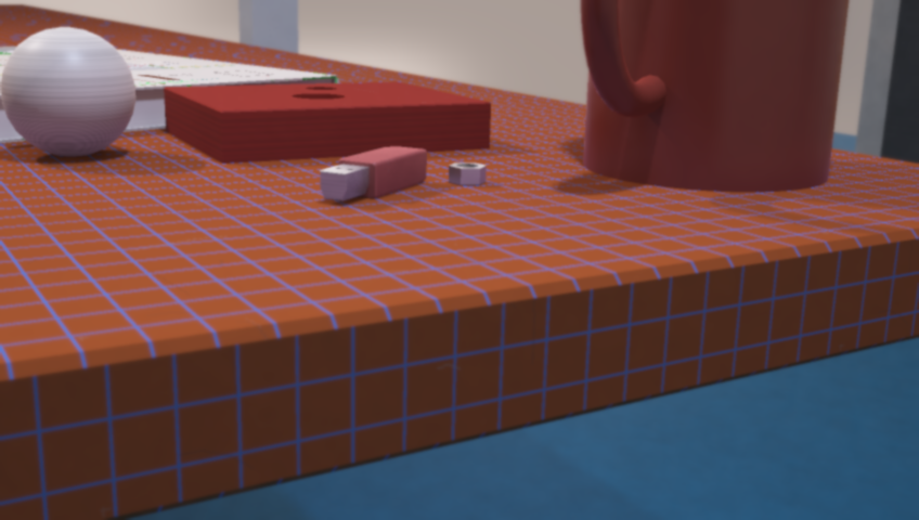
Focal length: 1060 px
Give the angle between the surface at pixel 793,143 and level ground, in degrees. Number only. 90
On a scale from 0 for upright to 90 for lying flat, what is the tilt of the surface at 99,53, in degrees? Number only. 41
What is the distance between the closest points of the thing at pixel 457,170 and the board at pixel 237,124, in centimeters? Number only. 5.0
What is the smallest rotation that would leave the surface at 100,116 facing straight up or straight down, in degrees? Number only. 75
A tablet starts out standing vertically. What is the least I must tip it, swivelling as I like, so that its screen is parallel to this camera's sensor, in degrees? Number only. 15
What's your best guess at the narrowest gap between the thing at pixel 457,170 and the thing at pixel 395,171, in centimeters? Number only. 0.6
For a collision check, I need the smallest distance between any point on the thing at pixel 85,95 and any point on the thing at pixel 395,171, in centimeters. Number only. 8.4
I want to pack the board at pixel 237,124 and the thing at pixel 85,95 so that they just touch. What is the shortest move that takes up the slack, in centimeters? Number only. 2.0
